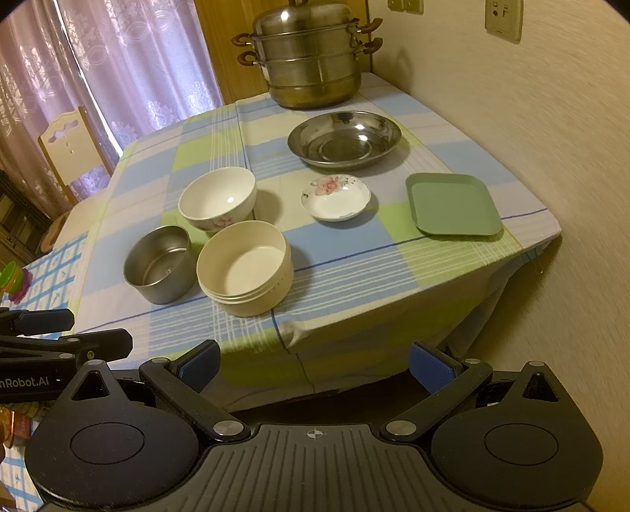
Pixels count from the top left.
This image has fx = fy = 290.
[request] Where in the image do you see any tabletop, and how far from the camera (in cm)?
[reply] (354, 252), 38 cm
